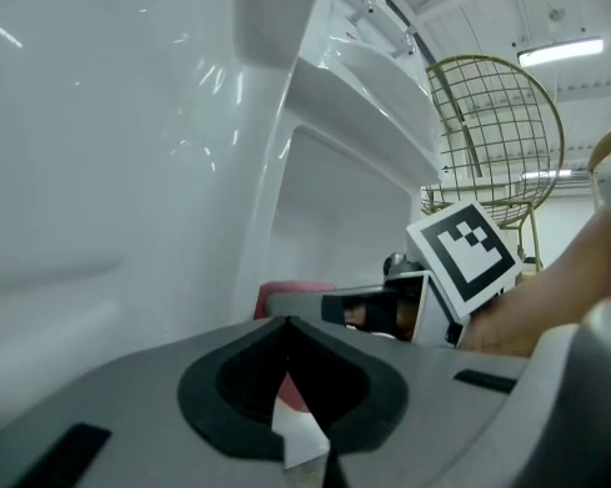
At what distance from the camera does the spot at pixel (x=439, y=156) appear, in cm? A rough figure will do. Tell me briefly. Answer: Along the camera's viewing axis, the spot at pixel (x=439, y=156) is 26 centimetres out.
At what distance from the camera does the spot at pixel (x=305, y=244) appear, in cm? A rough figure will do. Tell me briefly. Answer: Along the camera's viewing axis, the spot at pixel (x=305, y=244) is 37 centimetres out.
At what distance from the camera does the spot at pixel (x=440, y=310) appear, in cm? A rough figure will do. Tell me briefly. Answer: Along the camera's viewing axis, the spot at pixel (x=440, y=310) is 9 centimetres out.
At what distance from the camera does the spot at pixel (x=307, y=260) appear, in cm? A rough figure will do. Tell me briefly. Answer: Along the camera's viewing axis, the spot at pixel (x=307, y=260) is 38 centimetres out.
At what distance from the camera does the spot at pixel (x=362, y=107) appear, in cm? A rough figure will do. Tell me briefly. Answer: Along the camera's viewing axis, the spot at pixel (x=362, y=107) is 16 centimetres out.
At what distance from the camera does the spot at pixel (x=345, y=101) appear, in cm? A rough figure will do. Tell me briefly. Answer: Along the camera's viewing axis, the spot at pixel (x=345, y=101) is 15 centimetres out.
